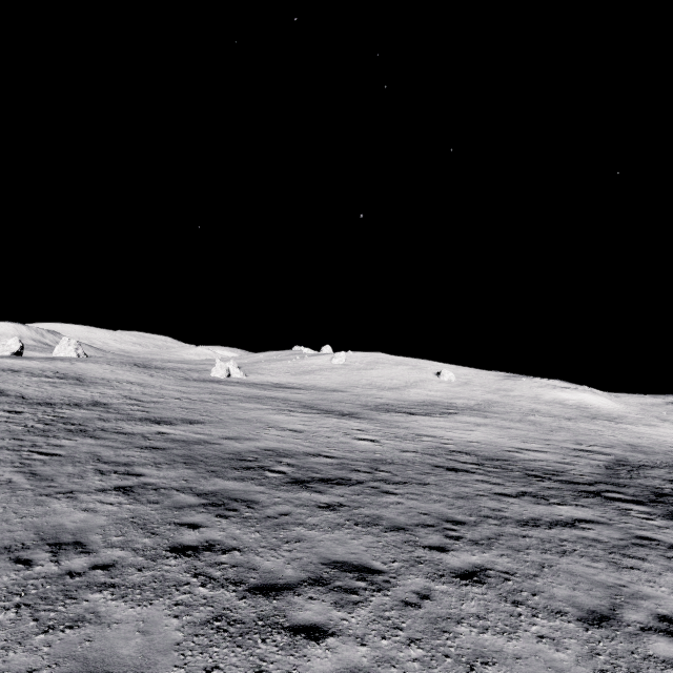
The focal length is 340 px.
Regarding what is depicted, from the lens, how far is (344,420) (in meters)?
27.3

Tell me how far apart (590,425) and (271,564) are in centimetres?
4808

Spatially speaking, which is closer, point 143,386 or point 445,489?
point 445,489

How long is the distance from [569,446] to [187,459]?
27.7 meters

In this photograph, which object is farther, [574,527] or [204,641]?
[574,527]

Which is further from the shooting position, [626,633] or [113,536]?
[113,536]

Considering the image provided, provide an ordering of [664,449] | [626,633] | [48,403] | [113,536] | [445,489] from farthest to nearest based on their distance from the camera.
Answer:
[664,449] → [48,403] → [445,489] → [113,536] → [626,633]

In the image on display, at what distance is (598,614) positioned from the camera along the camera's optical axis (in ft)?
20.1

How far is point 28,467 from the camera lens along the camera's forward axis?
10.4 metres

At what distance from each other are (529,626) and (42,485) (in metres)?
11.8

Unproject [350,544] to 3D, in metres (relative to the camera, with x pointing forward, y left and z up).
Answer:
(7.75, -0.33, -4.78)

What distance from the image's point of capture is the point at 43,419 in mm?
17062

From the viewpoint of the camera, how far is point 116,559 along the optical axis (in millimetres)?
6254

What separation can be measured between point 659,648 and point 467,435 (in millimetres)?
21295

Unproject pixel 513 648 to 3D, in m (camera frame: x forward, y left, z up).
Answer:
(5.11, -2.69, -4.74)

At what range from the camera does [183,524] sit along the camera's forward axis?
786 cm

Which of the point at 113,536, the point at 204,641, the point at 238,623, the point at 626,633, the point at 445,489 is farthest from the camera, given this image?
the point at 445,489

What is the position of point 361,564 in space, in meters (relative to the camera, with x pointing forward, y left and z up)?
(6.97, -0.51, -4.72)

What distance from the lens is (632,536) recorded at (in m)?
9.91

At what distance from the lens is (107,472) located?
10648 mm

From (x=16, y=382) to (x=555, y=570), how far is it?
3778cm

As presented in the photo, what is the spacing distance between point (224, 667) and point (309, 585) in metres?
2.07

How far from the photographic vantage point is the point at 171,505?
8.80 meters
